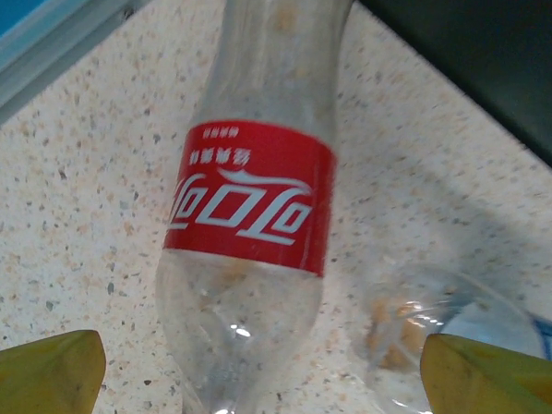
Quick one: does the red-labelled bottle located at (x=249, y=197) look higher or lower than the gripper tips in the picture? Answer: Higher
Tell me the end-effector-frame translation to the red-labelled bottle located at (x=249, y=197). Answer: 0.4 centimetres left; 2.8 centimetres up; 3.7 centimetres forward
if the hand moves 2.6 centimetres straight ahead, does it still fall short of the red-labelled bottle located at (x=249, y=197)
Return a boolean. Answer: True
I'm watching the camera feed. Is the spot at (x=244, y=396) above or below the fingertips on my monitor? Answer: Below
